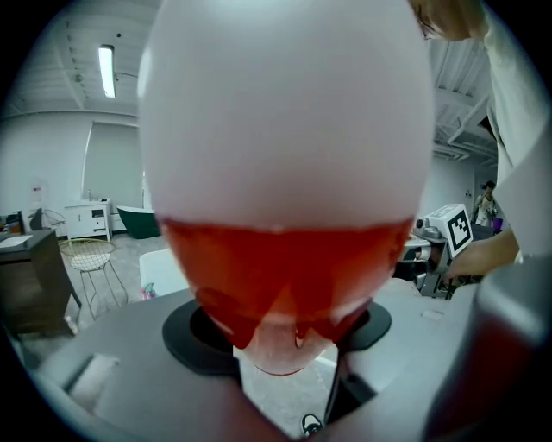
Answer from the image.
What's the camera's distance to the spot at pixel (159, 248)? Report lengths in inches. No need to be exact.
71
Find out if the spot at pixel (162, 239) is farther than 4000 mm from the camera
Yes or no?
no
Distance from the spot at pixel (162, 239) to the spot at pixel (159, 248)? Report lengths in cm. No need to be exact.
45
